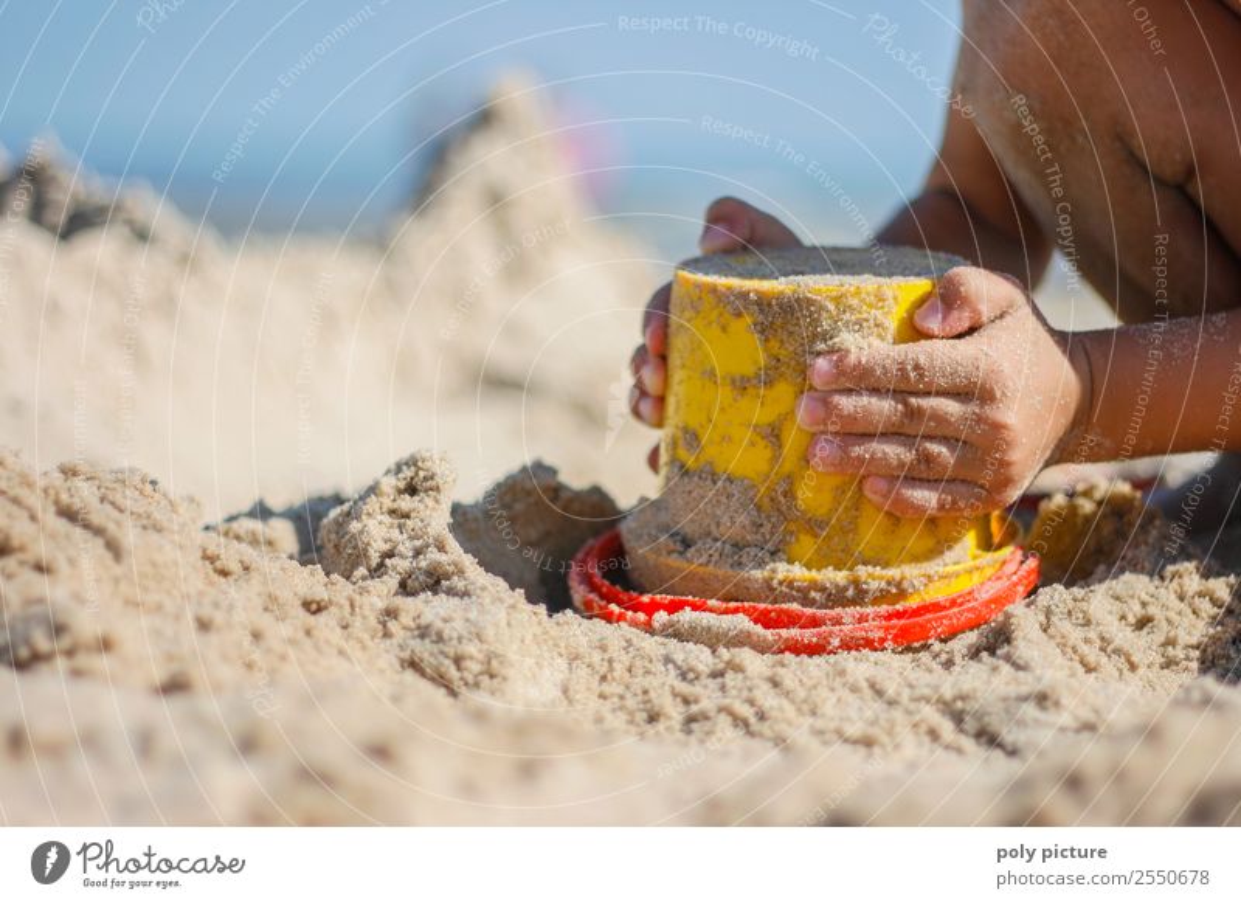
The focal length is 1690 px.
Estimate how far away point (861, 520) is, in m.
0.59
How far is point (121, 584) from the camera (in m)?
0.48
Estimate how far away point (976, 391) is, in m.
0.57
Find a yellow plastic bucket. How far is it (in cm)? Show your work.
Pixel: (767, 444)
Edge pixels: (748, 255), (844, 599)
Size in the image = √((844 − 748)² + (599 − 255)²) = 357 px
Actual size ≈ 12.5 cm
Distance = focal length × actual size / size in the image = 1690 × 12.5 / 357 = 59.2 cm
